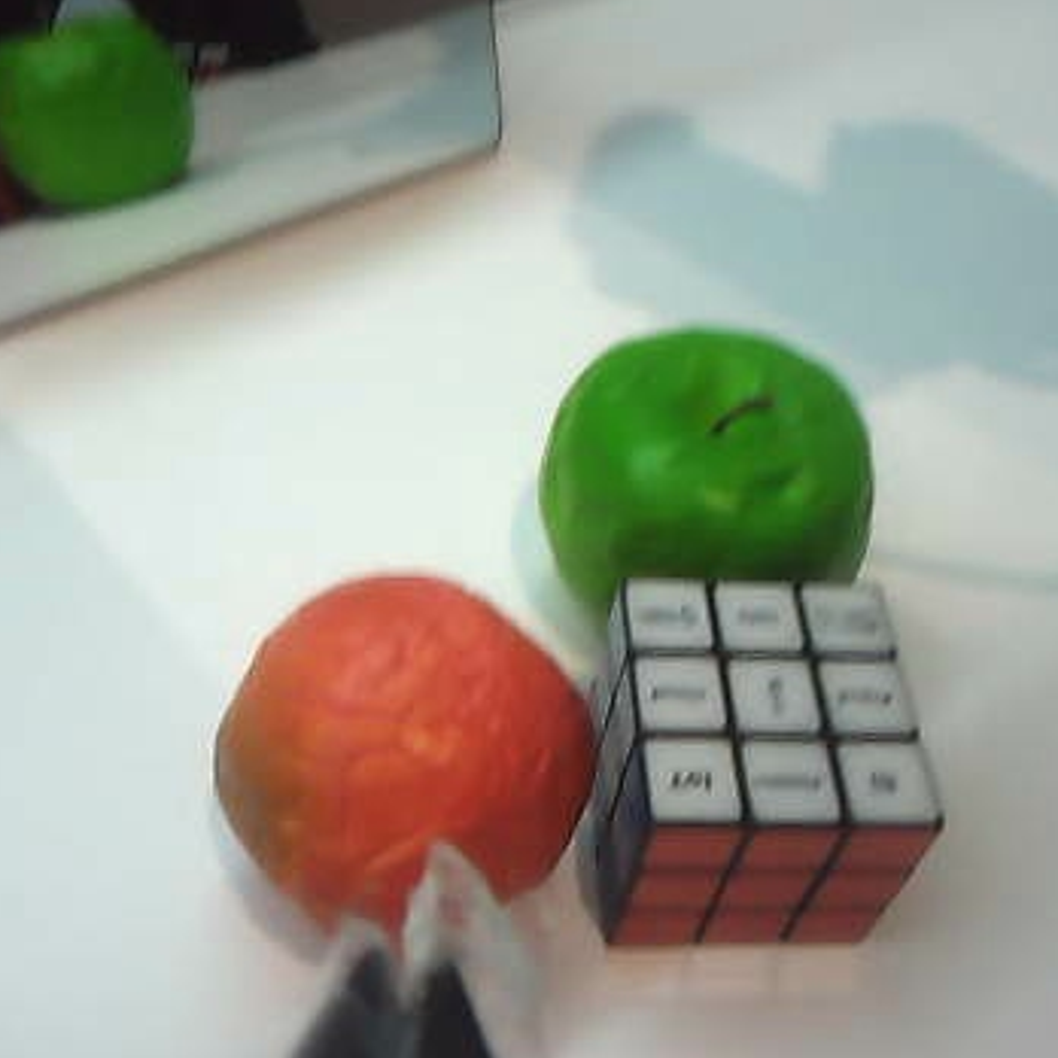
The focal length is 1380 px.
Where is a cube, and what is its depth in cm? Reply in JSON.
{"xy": [764, 791], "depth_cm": 26.0}
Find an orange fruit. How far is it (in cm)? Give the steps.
Pixel: (399, 722)
Endpoints: (274, 631), (530, 887)
Size in pixels = √((530 − 274)² + (887 − 631)²) = 362 px
True size ≈ 6.8 cm
Depth = focal length × true size ÷ size in pixels = 1380 × 6.8 ÷ 362 = 25.9 cm
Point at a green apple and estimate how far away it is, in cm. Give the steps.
Pixel: (703, 454)
Endpoints: (543, 479), (866, 442)
Size in pixels = √((866 − 543)² + (479 − 442)²) = 325 px
True size ≈ 7.4 cm
Depth = focal length × true size ÷ size in pixels = 1380 × 7.4 ÷ 325 = 31.4 cm
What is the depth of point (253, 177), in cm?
42.2
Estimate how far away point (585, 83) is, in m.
0.511
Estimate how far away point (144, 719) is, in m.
0.319
